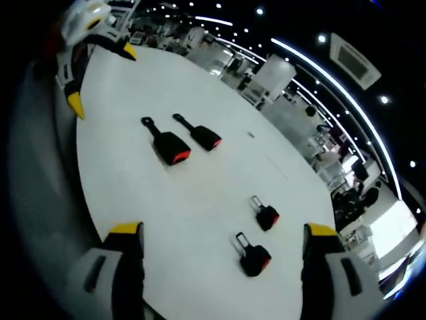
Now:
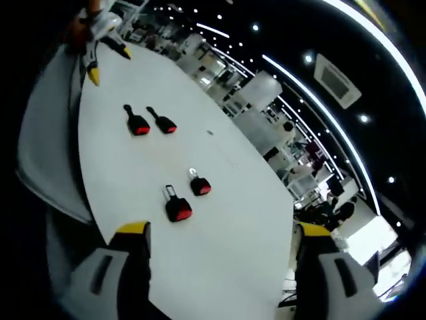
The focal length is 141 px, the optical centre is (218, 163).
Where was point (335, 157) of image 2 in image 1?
[355, 138]
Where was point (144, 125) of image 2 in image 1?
[180, 147]
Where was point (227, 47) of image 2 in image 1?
[232, 35]
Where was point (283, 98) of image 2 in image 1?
[297, 80]
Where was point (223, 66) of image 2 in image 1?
[231, 54]
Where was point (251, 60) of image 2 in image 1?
[259, 45]
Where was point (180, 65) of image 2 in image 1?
[191, 60]
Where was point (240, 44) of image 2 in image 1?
[246, 30]
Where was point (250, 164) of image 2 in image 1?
[293, 164]
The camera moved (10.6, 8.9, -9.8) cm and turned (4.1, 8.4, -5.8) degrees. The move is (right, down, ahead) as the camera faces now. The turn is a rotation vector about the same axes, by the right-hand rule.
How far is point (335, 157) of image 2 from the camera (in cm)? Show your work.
Match in image 1: (355, 138)
Lens distortion: too large to triangulate
Estimated depth ~ 473.6 cm
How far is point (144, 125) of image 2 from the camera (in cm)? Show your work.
Match in image 1: (180, 147)
Lens distortion: too large to triangulate
Estimated depth ~ 35.0 cm
